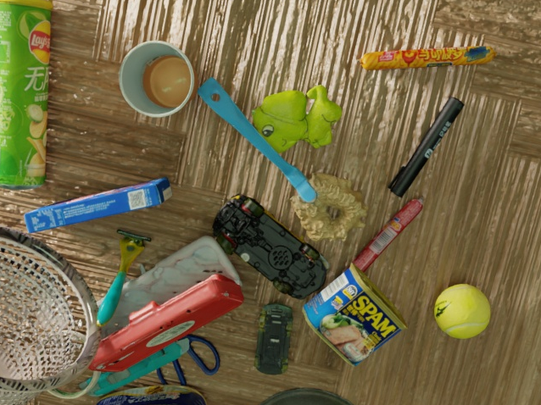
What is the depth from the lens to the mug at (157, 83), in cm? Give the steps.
Edges: (156, 40), (156, 117)
Actual size parallel to the image plane ≈ 8.6 cm
Size in the image = 117 - 40 = 77 px
Focal length ≈ 780 px
Distance = focal length · actual size / size in the image = 780 · 8.6 / 77 = 87.1 cm
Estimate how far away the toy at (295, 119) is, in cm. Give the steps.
Edges: (254, 126), (342, 110)
Actual size parallel to the image plane ≈ 10.5 cm
Size in the image = √((342 - 254)² + (126 - 110)²) = 89 px
Distance = focal length · actual size / size in the image = 780 · 10.5 / 89 = 92.0 cm
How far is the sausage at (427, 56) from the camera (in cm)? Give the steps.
Edges: (359, 61), (495, 54)
Actual size parallel to the image plane ≈ 15.8 cm
Size in the image = √((495 - 359)² + (61 - 54)²) = 136 px
Distance = focal length · actual size / size in the image = 780 · 15.8 / 136 = 90.6 cm
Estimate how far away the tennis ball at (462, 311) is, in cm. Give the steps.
Edges: (433, 311), (491, 311)
Actual size parallel to the image plane ≈ 6.9 cm
Size in the image = 491 - 433 = 58 px
Distance = focal length · actual size / size in the image = 780 · 6.9 / 58 = 92.8 cm
